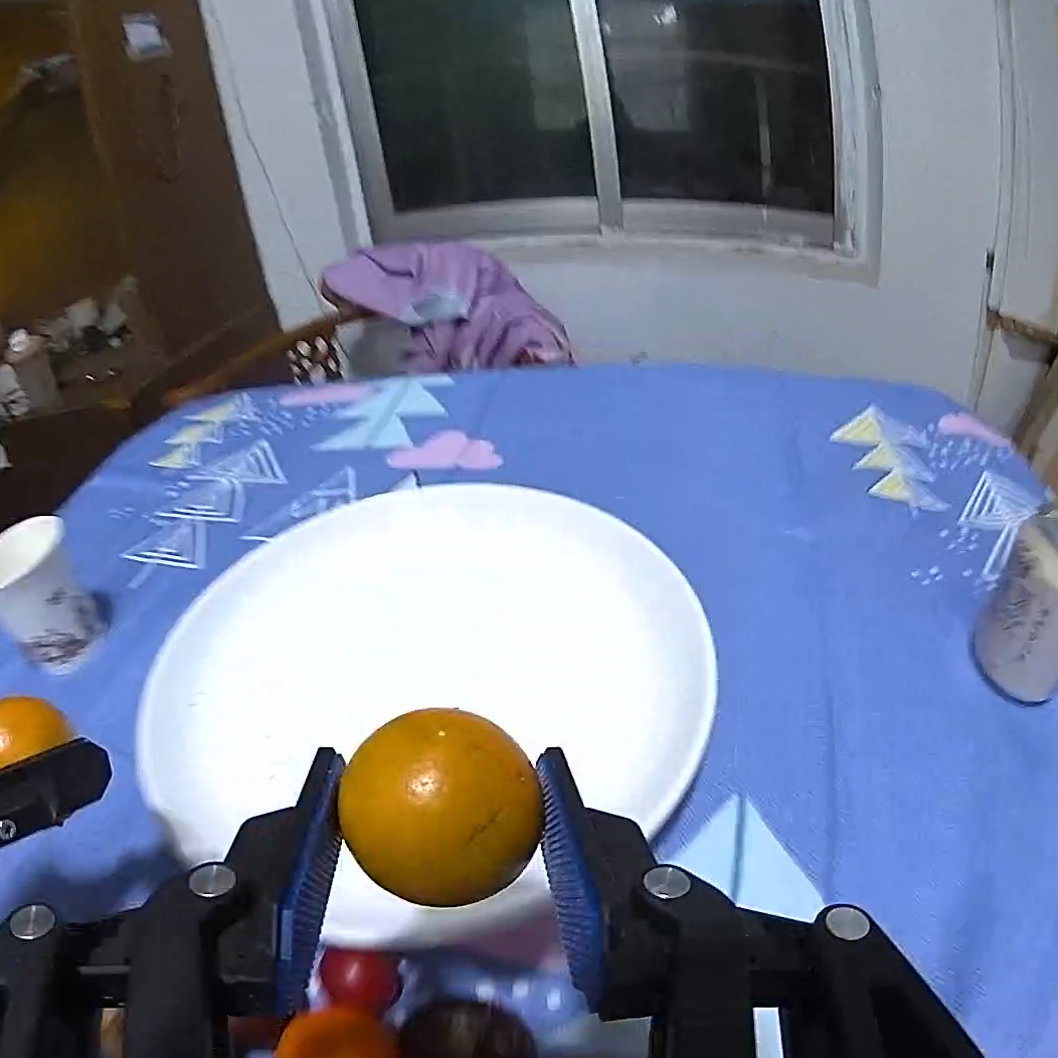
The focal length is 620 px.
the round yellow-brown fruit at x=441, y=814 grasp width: 3.6 centimetres
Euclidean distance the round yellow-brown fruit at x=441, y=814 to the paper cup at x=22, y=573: 31.1 centimetres
